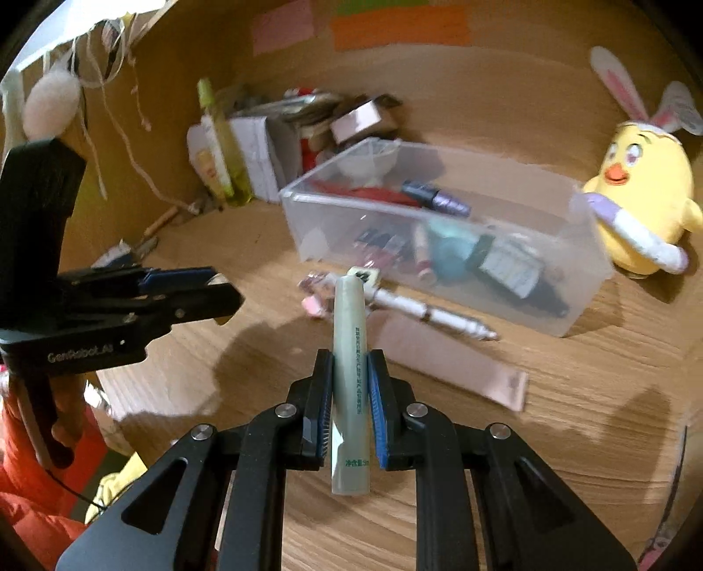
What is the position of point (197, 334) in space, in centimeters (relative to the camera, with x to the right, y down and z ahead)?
(-13.7, 3.9, 22.0)

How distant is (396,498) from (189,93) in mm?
634

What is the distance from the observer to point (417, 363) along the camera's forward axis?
0.546 feet

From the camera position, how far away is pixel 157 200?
1.280 ft

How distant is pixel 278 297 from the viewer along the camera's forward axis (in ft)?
0.785

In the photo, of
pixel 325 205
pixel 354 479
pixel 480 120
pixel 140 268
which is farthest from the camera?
pixel 480 120

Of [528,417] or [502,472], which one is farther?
[528,417]

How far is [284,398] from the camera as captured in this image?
0.169m

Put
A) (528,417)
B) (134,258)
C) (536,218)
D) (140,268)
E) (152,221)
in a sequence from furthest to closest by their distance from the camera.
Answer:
(152,221) → (134,258) → (536,218) → (140,268) → (528,417)

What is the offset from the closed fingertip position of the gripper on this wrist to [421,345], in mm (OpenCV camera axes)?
(48, -1, 41)

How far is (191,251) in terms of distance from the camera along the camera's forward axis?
1.072ft

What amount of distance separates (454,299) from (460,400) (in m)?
0.084

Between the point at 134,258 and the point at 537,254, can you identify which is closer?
the point at 537,254

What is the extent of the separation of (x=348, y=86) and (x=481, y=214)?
29.2 centimetres

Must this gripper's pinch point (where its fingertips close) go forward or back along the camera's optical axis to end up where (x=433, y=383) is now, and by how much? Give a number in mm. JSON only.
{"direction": "forward", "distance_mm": 33}

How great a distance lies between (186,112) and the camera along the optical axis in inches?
14.28

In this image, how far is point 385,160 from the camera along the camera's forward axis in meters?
0.308

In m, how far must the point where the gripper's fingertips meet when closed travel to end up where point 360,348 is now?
0.017

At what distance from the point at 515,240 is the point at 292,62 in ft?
1.541

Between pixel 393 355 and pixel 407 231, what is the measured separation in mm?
84

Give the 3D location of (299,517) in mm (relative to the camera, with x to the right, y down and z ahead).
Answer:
(-26, 126, 111)

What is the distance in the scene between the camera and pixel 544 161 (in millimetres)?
273

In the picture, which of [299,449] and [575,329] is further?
[575,329]

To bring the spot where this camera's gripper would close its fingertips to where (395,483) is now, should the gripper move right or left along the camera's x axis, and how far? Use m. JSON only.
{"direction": "right", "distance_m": 0.026}

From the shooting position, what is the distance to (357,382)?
0.108m

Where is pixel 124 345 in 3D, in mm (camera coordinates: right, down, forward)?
(-88, 21, 80)

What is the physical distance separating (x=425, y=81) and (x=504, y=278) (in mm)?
316
